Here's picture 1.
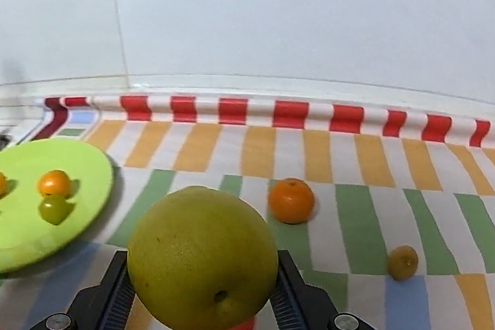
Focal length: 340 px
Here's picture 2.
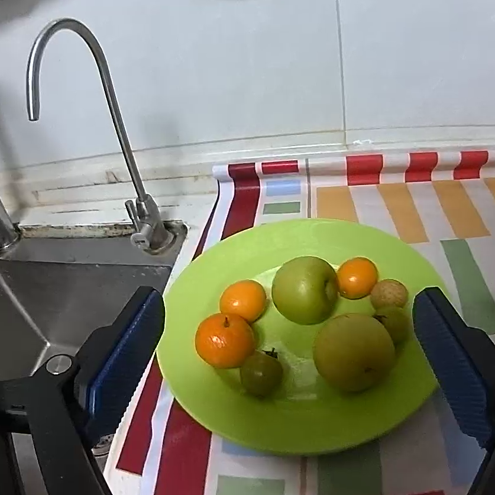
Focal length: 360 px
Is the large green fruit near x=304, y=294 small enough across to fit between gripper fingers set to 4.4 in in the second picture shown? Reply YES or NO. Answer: YES
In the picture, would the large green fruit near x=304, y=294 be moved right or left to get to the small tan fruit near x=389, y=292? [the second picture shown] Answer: Right
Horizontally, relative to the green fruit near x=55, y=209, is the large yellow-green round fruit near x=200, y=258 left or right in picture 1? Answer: Right
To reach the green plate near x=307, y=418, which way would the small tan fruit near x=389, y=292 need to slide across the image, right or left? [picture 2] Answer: Left
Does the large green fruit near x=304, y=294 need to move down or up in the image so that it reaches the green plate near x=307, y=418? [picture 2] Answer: Down
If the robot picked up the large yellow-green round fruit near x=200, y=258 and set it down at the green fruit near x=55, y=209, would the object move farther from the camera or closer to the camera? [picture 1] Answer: Farther
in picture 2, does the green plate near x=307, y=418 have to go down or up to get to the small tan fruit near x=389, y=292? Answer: Up
